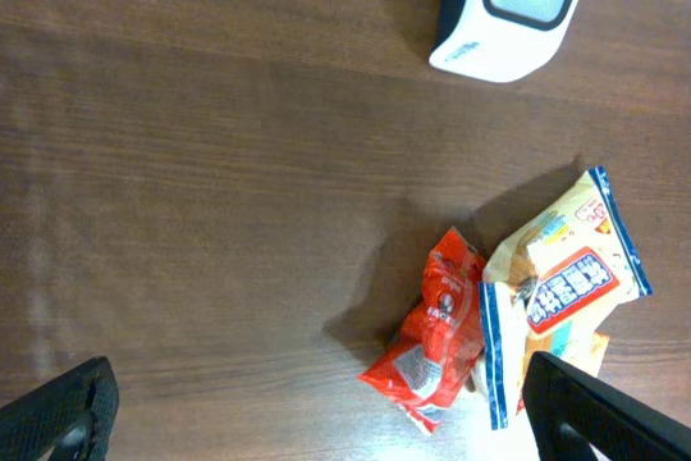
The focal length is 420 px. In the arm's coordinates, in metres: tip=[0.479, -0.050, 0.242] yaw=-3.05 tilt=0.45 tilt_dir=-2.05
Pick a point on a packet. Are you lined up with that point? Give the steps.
Packet: at (417, 375)
Where the gripper would land: (244, 247)
Gap right in the image ≈ 0.131 m
Gap up in the image ≈ -0.098 m
Image right, in the arm's axes = (cos(yaw), sin(yaw)) = (cos(-3.05), sin(-3.05)) = (-0.996, -0.091)
Image up, in the arm's axes = (-sin(yaw), cos(yaw)) = (0.091, -0.996)
Move = gap right × image right + gap up × image up = 0.131 × (-0.996, -0.091) + (-0.098) × (0.091, -0.996) = (-0.139, 0.086) m
New position = tip + move = (0.479, -0.050) + (-0.139, 0.086) = (0.340, 0.036) m
Length of the move = √((-0.139)² + 0.086²) = 0.163 m
Lined up (within 0.02 m)? 0.163 ≥ 0.02, so no
